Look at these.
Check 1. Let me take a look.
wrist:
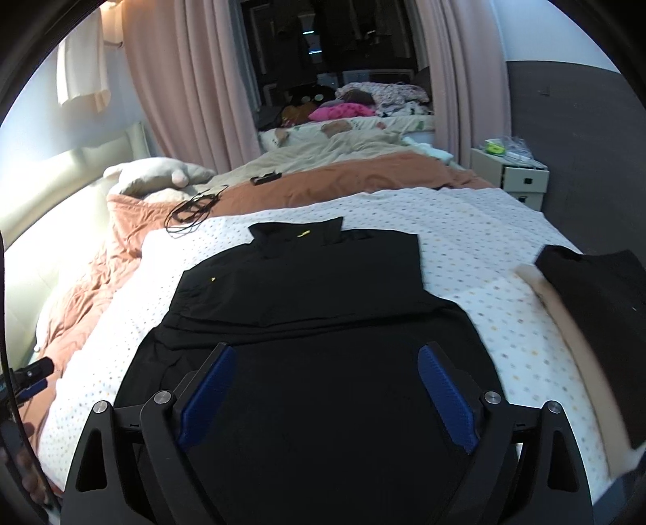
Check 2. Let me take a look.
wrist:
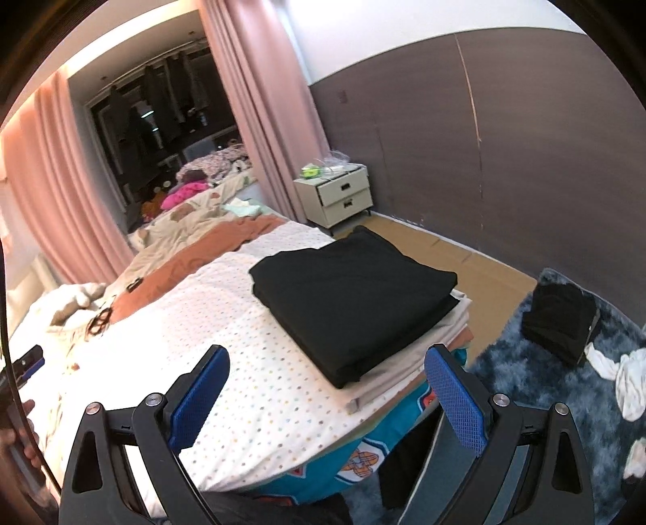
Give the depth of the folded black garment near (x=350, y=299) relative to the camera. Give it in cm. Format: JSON {"result_cm": 39.8}
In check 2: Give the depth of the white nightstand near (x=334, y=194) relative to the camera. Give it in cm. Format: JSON {"result_cm": 157.6}
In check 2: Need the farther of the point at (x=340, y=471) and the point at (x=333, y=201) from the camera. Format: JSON {"result": "point at (x=333, y=201)"}
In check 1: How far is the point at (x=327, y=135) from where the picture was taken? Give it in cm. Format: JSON {"result_cm": 134.9}
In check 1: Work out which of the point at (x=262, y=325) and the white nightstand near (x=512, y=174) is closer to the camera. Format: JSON {"result": "point at (x=262, y=325)"}
